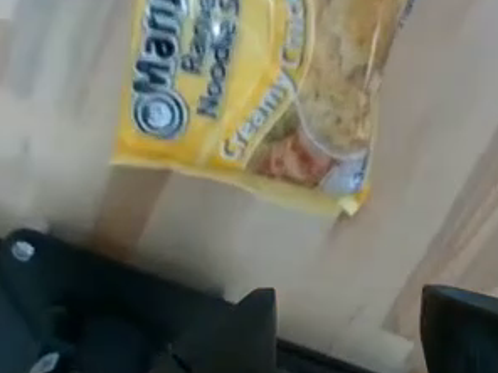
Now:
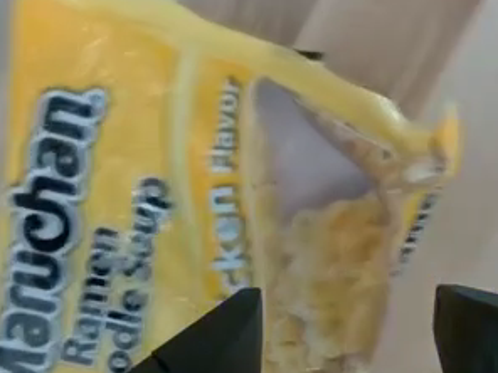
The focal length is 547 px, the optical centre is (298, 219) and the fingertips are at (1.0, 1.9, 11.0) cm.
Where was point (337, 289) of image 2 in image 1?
[362, 17]
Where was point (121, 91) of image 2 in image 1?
out of view
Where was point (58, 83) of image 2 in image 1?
out of view
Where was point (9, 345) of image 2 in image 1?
[147, 58]
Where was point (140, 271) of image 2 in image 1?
[232, 5]
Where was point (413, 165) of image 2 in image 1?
out of view
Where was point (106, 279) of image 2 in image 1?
[210, 11]
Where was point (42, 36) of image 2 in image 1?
out of view
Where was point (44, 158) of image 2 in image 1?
out of view
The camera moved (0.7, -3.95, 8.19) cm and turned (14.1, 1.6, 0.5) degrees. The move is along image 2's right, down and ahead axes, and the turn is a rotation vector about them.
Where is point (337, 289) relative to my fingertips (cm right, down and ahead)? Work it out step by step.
Same point in image 1: (362, 17)
Lens distortion: small
With the camera's turn undone = (362, 17) rotated by (-14.1, -1.6, -0.5) degrees = (342, 160)
Shift in y = 160 − 289 = -129 px
Pixels from centre = 160 − 219 = -59 px
Depth = (focal length × move down − pixels from centre × move ahead) ÷ shift = (547 × (-3.95) − (-59) × 8.19) ÷ (-129) = (-2160.65 − (-483.21)) ÷ (-129) = -1677.44 ÷ (-129) = 13.0 cm
Right of the camera = (x − centre x) × depth ÷ focal length = (337 − 298) × 13.0 ÷ 547 = 0.9 cm
Down from the camera = (y − centre y) × depth ÷ focal length = (289 − 219) × 13.0 ÷ 547 = 1.7 cm
From the fingertips = (right, down, depth) − fingertips = (0.9, 1.7, 13.0) − (1.0, 1.9, 11.0) = (-0.1, -0.2, 2.0) cm
Between the fingers? no
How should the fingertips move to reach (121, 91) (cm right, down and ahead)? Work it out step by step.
Same point in image 1: out of view, so can't triangulate
Depth by eye ≈ 12.3 cm
Right of the camera = (x − centre x) × depth ÷ focal length = (121 − 298) × 12.3 ÷ 547 = -4.0 cm
Down from the camera = (y − centre y) × depth ÷ focal length = (91 − 219) × 12.3 ÷ 547 = -2.9 cm
From the fingertips = (right, down, depth) − fingertips = (-4.0, -2.9, 12.3) − (1.0, 1.9, 11.0) = (-5.0, -4.8, 1.3) cm
Between the fingers? no
